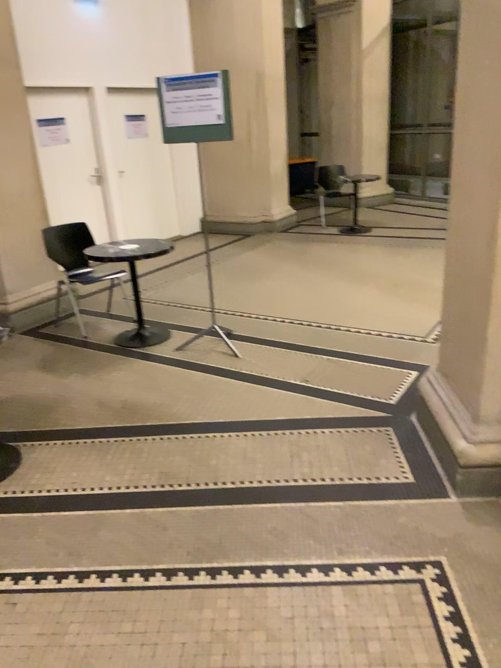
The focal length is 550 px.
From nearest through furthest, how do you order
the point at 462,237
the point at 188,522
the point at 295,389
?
the point at 188,522, the point at 462,237, the point at 295,389

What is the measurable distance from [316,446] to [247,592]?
968mm

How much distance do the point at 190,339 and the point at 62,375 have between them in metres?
0.97

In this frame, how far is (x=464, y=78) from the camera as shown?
7.36ft

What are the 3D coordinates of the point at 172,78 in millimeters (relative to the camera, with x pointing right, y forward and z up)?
(-501, 3604, 1614)

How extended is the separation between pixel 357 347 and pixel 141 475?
1870 mm

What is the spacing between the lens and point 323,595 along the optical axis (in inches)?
74.0

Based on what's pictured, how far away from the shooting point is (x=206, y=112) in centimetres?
349

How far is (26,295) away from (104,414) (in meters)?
2.02

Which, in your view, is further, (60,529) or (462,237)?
(462,237)

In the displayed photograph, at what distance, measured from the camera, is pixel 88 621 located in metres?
1.84

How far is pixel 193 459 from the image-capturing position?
2723mm

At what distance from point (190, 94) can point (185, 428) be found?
210 cm

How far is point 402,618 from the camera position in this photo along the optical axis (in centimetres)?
177

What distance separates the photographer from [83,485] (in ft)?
8.41

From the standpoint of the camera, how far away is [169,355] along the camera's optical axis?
155 inches

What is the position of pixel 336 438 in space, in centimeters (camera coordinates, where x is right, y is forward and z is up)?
(44, 281, -57)

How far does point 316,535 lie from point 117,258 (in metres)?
2.60

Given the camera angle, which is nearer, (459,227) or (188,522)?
(188,522)

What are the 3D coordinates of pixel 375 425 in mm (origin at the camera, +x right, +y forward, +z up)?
(656, 2877, -512)

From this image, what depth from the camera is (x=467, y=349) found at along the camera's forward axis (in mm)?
2428

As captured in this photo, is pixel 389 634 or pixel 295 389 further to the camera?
pixel 295 389

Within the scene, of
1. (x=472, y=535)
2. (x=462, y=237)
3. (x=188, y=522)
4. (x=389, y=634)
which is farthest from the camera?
(x=462, y=237)
